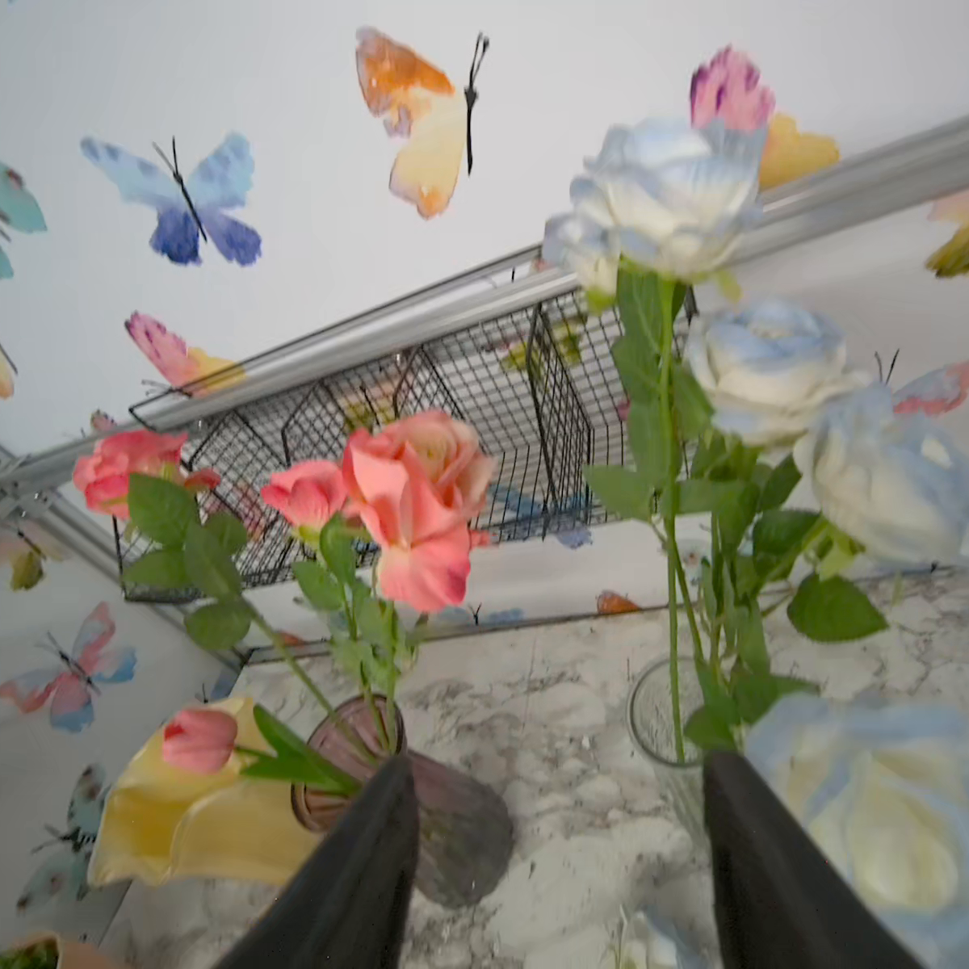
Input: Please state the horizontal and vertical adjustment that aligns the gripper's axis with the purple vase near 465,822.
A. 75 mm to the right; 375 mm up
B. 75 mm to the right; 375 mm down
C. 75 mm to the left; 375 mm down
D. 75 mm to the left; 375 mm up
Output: C. 75 mm to the left; 375 mm down
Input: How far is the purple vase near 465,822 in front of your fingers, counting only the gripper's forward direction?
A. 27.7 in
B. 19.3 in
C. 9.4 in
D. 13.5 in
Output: C. 9.4 in
